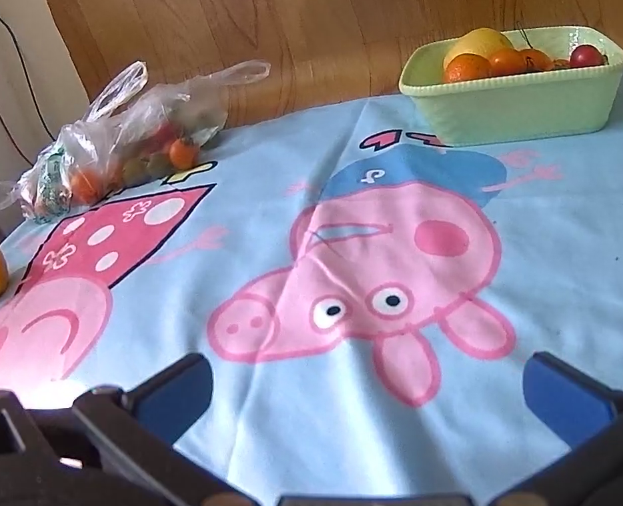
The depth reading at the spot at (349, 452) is 18.2 centimetres.
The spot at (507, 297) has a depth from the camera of 21.7 centimetres.
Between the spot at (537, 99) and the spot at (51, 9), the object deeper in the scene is the spot at (51, 9).
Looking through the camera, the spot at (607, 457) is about 6.4 centimetres away.
